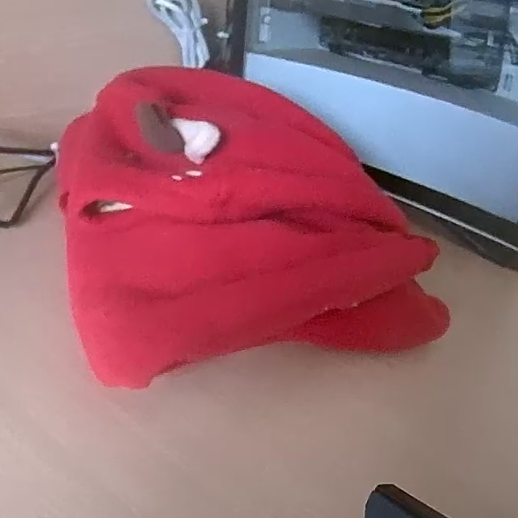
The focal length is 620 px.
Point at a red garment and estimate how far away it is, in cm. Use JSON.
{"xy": [279, 242], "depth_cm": 31.6}
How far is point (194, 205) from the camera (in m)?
0.333
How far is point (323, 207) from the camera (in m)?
0.357
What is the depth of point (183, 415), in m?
0.291
